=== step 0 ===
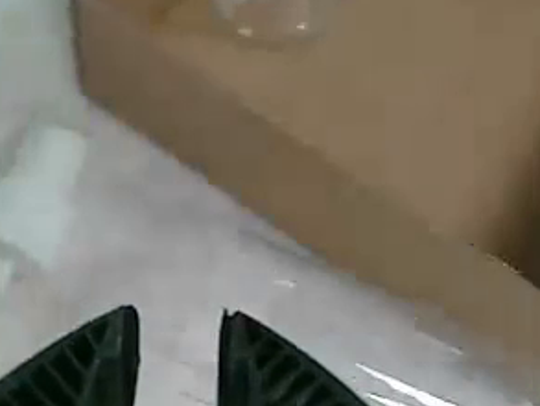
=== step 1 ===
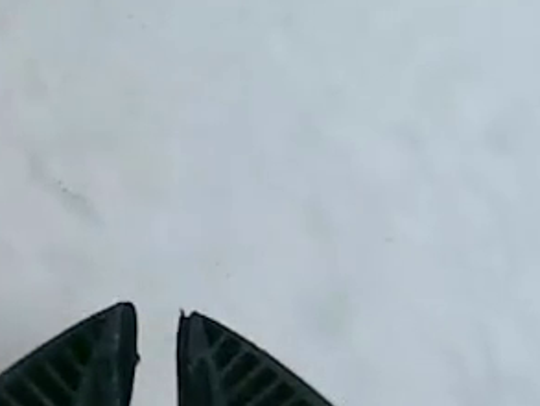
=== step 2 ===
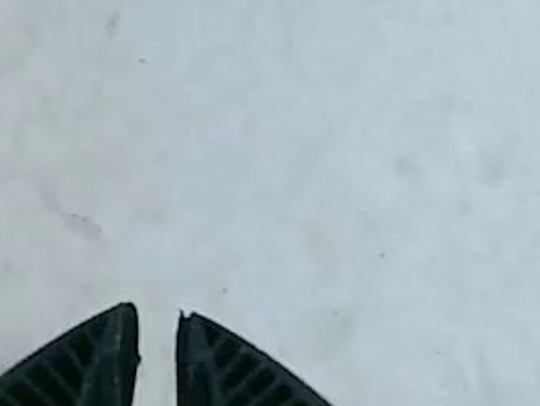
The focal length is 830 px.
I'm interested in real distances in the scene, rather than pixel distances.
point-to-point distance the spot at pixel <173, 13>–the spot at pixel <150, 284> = 0.094 m
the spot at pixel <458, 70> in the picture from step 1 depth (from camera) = 0.216 m
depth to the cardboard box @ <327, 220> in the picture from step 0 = 0.226 m
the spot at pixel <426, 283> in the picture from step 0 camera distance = 0.220 m
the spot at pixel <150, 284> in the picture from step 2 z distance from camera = 0.196 m
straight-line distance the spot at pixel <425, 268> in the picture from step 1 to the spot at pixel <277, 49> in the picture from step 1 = 0.072 m
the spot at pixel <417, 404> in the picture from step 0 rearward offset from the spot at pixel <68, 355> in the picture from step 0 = 0.111 m
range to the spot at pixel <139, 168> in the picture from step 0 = 0.242 m
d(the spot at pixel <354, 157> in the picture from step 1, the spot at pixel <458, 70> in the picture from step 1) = 0.036 m
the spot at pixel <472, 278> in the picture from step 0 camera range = 0.205 m
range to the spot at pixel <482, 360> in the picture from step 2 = 0.182 m
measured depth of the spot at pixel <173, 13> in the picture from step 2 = 0.251 m
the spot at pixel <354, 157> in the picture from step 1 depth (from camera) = 0.205 m
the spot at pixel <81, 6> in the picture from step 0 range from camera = 0.216 m
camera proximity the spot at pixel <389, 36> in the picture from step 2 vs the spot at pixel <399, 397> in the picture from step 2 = the spot at pixel <399, 397> in the picture from step 2
